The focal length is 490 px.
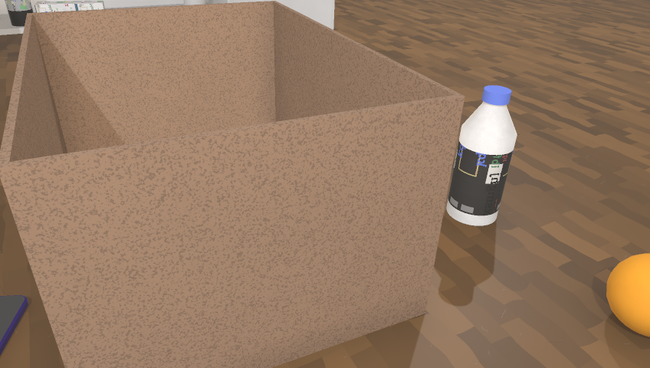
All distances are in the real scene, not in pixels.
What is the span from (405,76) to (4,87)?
2.956ft

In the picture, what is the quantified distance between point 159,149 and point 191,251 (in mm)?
77

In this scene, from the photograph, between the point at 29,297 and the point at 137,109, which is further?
the point at 137,109

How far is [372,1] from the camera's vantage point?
6.345ft

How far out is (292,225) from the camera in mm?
353

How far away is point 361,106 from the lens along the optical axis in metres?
0.503

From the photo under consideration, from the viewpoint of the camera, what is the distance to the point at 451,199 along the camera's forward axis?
620mm

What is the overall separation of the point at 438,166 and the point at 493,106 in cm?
20.3

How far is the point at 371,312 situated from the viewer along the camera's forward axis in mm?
440

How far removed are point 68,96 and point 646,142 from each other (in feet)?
2.948

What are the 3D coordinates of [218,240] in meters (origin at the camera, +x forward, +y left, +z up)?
(0.331, 0.071, -0.038)

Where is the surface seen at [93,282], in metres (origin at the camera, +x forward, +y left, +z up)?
(0.305, 0.143, -0.061)

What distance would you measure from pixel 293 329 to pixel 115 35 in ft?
1.409

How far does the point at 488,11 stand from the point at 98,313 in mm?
1840

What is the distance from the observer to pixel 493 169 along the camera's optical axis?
56.9cm

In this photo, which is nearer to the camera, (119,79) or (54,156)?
(54,156)

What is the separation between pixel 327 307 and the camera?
0.411 meters

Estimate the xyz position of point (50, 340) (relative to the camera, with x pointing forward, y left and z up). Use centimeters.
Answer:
(43.4, 24.1, -13.8)

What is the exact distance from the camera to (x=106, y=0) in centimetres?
157.7

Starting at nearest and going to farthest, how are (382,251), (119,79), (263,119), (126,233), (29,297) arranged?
(126,233) → (382,251) → (29,297) → (119,79) → (263,119)

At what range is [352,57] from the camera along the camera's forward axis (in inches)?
19.64

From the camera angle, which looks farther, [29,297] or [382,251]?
[29,297]

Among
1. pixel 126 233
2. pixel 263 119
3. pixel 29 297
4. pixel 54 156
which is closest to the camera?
pixel 54 156
